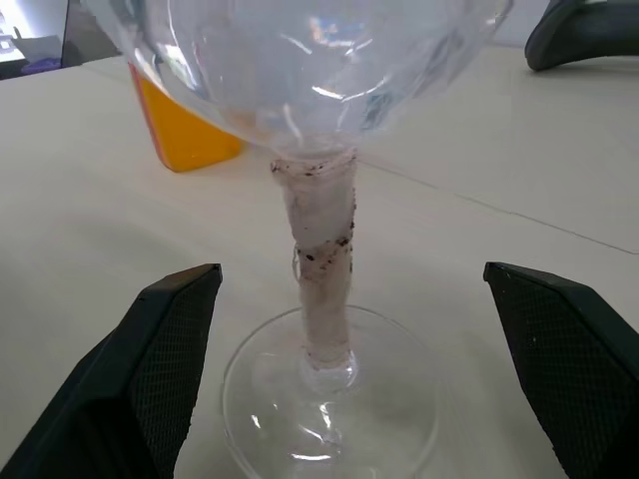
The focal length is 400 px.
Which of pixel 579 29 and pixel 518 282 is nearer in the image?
pixel 518 282

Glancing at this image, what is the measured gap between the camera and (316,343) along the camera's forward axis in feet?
0.336

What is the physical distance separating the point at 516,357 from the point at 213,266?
0.236ft

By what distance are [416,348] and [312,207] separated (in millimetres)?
66

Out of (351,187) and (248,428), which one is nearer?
(351,187)

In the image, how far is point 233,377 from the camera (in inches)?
4.64

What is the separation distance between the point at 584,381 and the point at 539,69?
0.382 m

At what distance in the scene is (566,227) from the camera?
6.72 inches

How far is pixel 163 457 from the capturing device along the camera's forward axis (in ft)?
0.213

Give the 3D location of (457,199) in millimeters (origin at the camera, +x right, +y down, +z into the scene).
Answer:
(72, -20, 195)

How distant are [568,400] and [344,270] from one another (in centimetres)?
4.6

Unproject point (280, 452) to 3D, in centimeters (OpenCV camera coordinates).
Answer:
(-0.9, 5.6, 10.3)

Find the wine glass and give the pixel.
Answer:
[309,91]

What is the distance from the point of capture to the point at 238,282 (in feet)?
0.461

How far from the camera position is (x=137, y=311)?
6.9 cm

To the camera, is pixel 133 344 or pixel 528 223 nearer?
pixel 133 344

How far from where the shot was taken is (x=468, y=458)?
9.4 centimetres

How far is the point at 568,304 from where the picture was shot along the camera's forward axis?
7.0 centimetres
